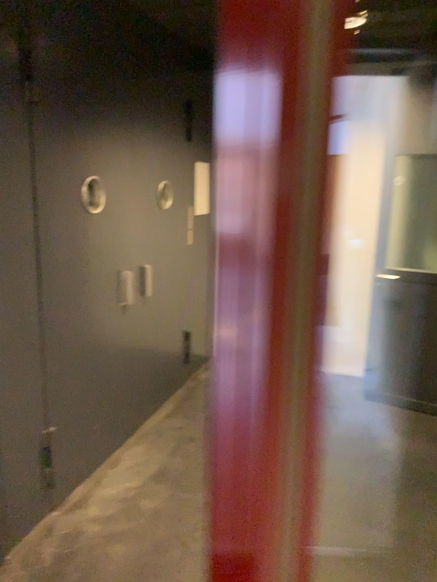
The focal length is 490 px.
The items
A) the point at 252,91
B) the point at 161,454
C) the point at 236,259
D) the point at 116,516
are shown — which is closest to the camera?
the point at 252,91

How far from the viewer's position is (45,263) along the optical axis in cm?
227

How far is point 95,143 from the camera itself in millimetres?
2590

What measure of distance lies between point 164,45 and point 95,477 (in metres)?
2.75

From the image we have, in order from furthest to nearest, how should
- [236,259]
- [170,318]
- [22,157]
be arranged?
[170,318]
[22,157]
[236,259]

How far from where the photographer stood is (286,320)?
307 millimetres

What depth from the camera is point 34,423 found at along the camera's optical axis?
2.29 metres

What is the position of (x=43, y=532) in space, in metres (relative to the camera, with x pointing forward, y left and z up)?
(2.28, 0.81, -1.15)

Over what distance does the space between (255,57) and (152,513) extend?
252 centimetres

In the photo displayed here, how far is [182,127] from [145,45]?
0.74 meters

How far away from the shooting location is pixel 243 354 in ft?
1.01

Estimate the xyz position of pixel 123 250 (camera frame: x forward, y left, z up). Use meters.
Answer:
(2.97, 0.58, 0.21)

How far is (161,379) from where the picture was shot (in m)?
3.70

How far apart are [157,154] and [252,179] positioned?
317 cm

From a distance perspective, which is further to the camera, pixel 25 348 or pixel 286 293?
pixel 25 348

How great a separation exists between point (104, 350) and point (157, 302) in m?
0.74

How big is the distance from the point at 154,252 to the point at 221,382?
3132 mm

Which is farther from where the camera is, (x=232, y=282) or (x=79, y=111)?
(x=79, y=111)

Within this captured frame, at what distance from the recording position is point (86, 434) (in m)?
2.73

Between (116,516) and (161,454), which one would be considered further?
(161,454)

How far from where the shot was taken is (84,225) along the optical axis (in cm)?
255

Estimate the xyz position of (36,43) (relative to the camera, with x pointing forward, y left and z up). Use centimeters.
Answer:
(207, 77, 103)

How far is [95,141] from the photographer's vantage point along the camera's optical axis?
2.59 m
